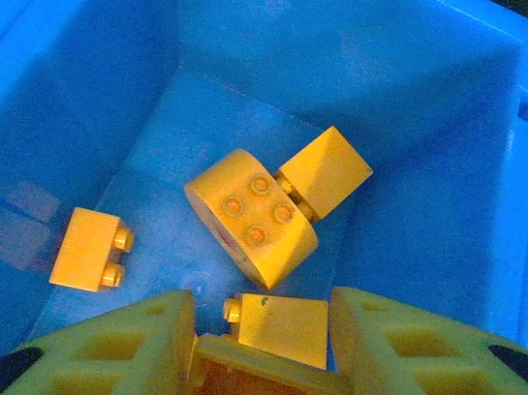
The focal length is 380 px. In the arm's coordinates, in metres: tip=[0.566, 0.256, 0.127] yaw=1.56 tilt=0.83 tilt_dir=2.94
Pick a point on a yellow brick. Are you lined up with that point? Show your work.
Yellow brick: at (283, 325)
Where the gripper would land if it went straight down: (224, 307)
Error right in the image ≈ 0.024 m
Error up in the image ≈ -0.008 m
Image right, in the arm's axes = (cos(yaw), sin(yaw)) = (cos(1.56), sin(1.56)) = (0.011, 1.000)
Image up, in the arm's axes = (-sin(yaw), cos(yaw)) = (-1.000, 0.011)
Move = error right × image right + error up × image up = 0.024 × (0.011, 1.000) + (-0.008) × (-1.000, 0.011) = (0.008, 0.024) m
New position = tip + move = (0.566, 0.256) + (0.008, 0.024) = (0.574, 0.280) m
Distance to move = √(0.008² + 0.024²) = 0.025 m
Lined up (within 0.02 m)? 0.025 ≥ 0.02, so no
